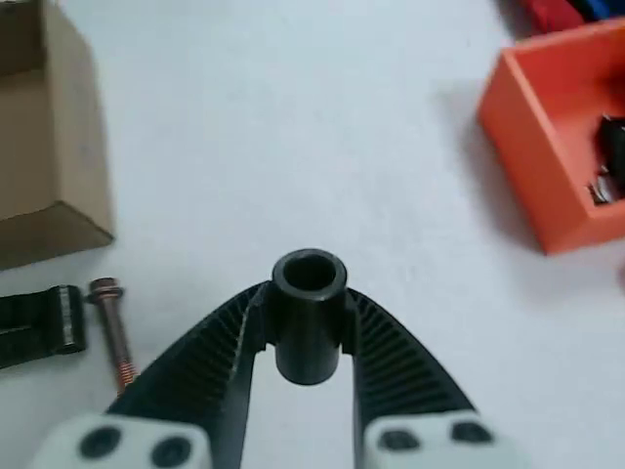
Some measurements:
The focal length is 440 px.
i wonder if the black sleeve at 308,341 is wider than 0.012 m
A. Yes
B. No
A
